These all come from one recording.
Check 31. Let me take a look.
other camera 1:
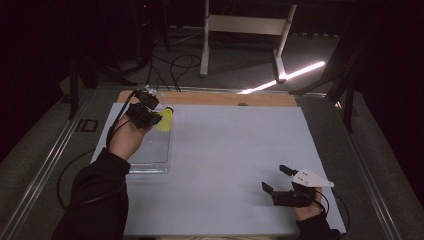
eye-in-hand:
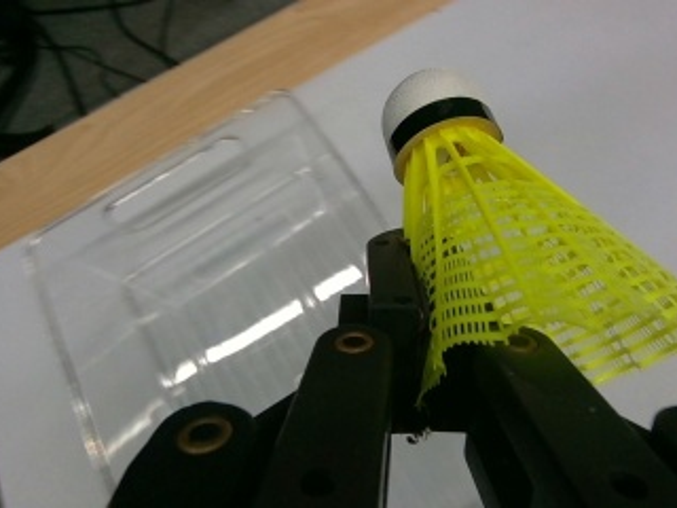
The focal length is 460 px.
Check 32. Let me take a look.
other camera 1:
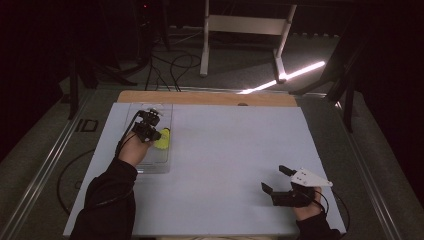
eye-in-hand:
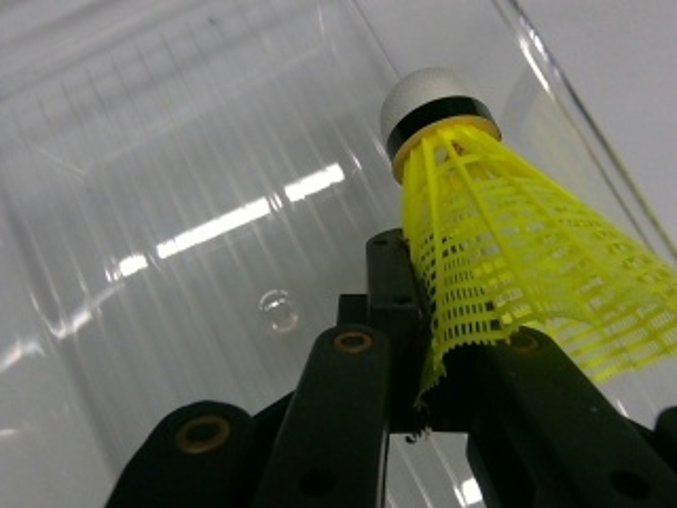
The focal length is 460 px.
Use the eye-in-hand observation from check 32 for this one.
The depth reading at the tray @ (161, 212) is 16.8 cm.
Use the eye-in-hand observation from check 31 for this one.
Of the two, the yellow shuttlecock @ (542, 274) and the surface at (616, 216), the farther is the surface at (616, 216).
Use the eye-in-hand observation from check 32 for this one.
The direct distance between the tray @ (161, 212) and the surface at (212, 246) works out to 2.3 cm.
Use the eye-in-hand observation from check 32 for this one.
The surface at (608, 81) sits 16.0 cm from the camera.
